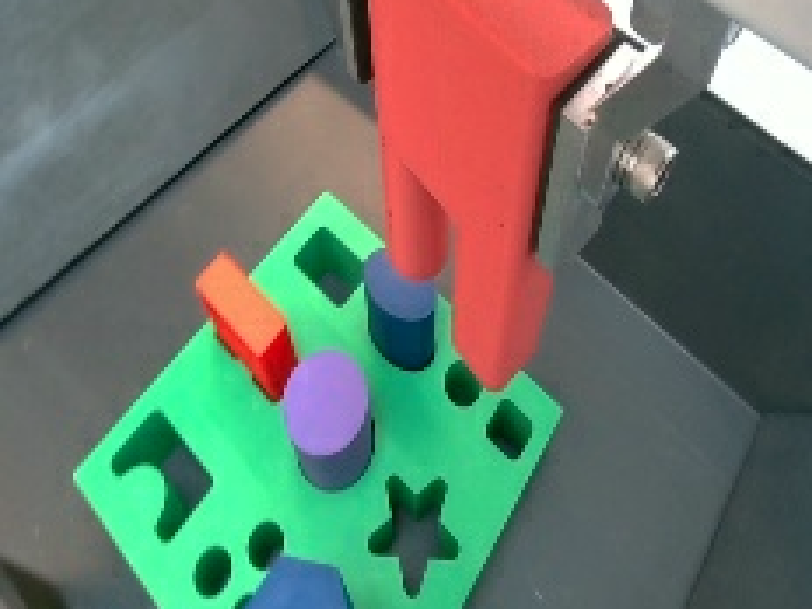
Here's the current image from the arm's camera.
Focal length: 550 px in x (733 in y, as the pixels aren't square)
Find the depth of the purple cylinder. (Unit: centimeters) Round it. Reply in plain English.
Estimated at 32 centimetres.
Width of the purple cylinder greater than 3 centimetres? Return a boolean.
True
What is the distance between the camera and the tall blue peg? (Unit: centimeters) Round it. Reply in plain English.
Close to 35 centimetres.
